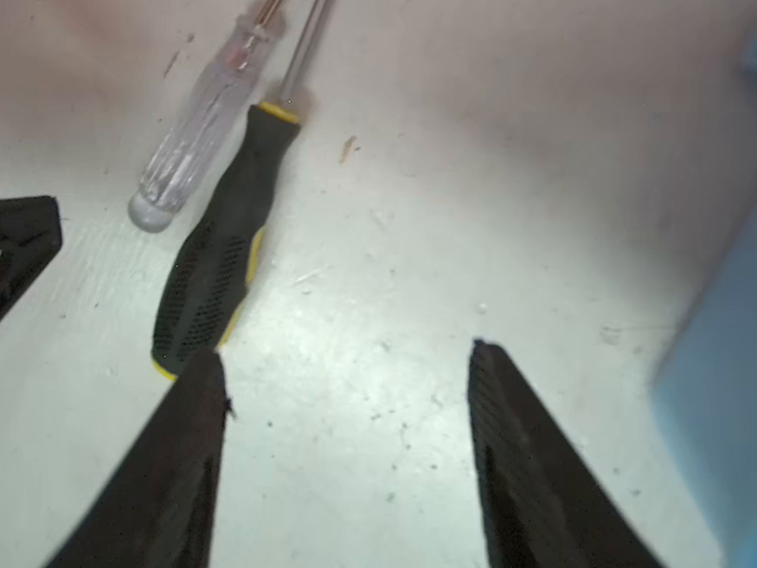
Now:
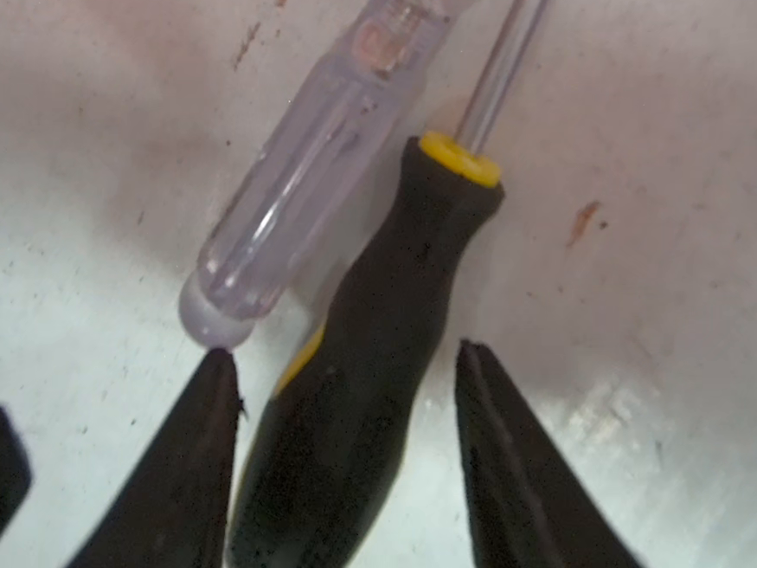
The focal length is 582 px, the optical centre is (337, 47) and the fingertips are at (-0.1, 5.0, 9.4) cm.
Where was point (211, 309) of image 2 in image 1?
[149, 206]
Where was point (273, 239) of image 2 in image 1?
[180, 170]
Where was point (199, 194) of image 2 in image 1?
[141, 153]
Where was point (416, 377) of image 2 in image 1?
[252, 222]
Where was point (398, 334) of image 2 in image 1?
[244, 198]
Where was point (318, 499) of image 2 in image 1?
[201, 288]
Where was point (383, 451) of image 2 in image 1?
[238, 263]
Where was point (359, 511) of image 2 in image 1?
[225, 299]
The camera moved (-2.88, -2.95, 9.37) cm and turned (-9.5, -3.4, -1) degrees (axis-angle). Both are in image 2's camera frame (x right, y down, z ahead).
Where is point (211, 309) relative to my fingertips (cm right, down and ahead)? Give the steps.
In image 1: (149, 206)
Lens distortion: small
With the camera's turn undone = (149, 206) rotated by (9.5, 3.4, 1) degrees = (190, 101)
Disparity in y = 101 - 309 = -208 px
Pixels from centre = 101 - 47 = 54 px
Depth = (focal length × move down - pixels from centre × move ahead) / disparity = (582 × (-2.95) - 54 × 9.37) / (-208) = (-1716.9 - 505.98) / (-208) = -2222.88 / (-208) = 10.7 cm
Right of the camera ≈ -2.3 cm
Down from the camera ≈ 4.5 cm
From the fingertips = (right, down, depth) - fingertips = (-2.3, 4.5, 10.7) - (-0.1, 5.0, 9.4) = (-2.2, -0.5, 1.3) cm
Is that point where the fingertips would close? maybe
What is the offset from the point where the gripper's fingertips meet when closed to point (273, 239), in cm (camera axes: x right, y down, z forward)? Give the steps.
In image 1: (180, 170)
Lens distortion: small
With the camera's turn undone = (180, 170) rotated by (9.5, 3.4, 1) degrees = (218, 68)
Disparity in y = 68 - 239 = -171 px
Pixels from centre = 68 - 47 = 21 px
Depth = (focal length × move down - pixels from centre × move ahead) / disparity = (582 × (-2.95) - 21 × 9.37) / (-171) = (-1716.9 - 196.77) / (-171) = -1913.67 / (-171) = 11.2 cm
Right of the camera ≈ -1.2 cm
Down from the camera ≈ 3.5 cm
From the fingertips = (right, down, depth) - fingertips = (-1.2, 3.5, 11.2) - (-0.1, 5.0, 9.4) = (-1.1, -1.5, 1.8) cm
Is that point where the fingertips would close? no
